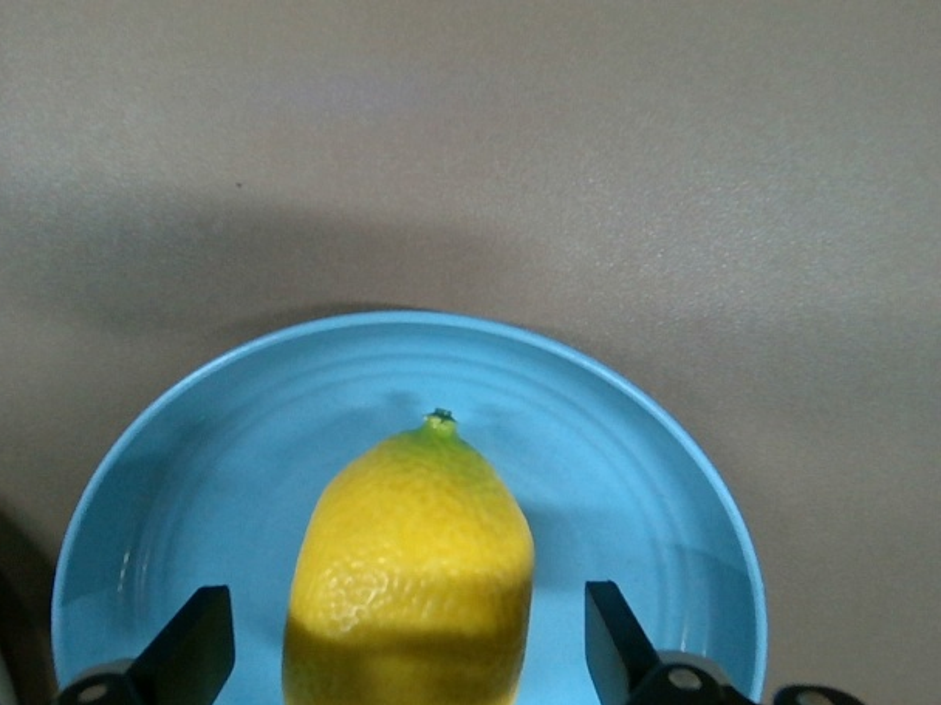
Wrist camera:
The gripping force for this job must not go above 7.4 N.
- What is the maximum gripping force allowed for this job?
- 7.4 N
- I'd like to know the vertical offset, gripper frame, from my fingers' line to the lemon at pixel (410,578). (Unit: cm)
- 2.2 cm up
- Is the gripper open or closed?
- The gripper is open, with a wide gap between its two fingers.
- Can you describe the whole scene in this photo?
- A yellow lemon with a greenish stem end sits on a round blue plate. The plate rests on a plain grey-brown surface, and two black gripper fingers reach in from the bottom edge, one on each side of the lemon. Soft shadows fall across the surface, the plate and the fruit.
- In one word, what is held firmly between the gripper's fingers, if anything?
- Nothing
